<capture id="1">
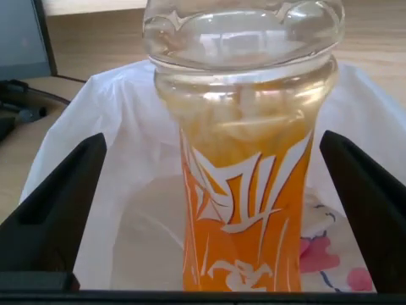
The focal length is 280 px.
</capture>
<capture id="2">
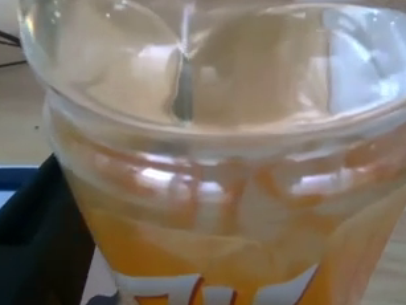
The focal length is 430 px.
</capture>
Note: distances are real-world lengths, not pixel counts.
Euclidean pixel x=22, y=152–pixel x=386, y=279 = 10 inches
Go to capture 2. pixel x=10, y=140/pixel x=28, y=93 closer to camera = pixel x=10, y=140
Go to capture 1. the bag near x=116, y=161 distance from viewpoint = 7 inches
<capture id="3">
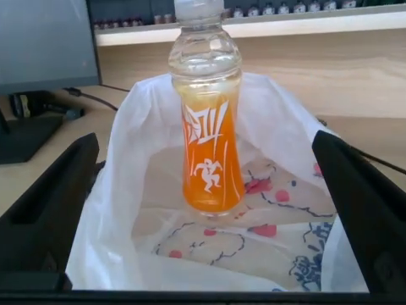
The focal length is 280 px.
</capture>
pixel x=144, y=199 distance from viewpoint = 12 inches
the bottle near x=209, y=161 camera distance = 10 inches
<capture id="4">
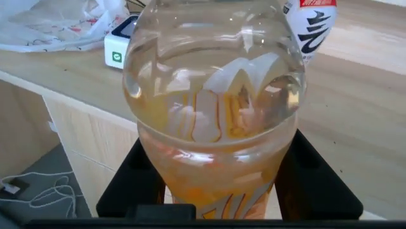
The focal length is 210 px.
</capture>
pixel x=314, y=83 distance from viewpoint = 17 inches
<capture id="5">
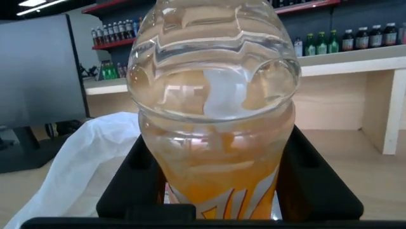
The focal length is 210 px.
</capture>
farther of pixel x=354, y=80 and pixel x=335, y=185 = pixel x=354, y=80
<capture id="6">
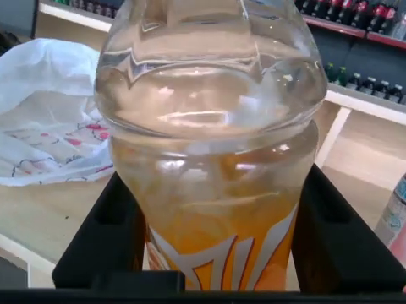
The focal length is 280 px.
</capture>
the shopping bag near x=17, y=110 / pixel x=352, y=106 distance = 23 inches
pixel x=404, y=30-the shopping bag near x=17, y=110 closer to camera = the shopping bag near x=17, y=110
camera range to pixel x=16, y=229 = 11 inches
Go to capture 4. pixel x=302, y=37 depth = 10 inches
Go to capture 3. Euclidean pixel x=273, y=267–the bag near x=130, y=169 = 7 inches
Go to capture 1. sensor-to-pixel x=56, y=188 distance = 3 inches
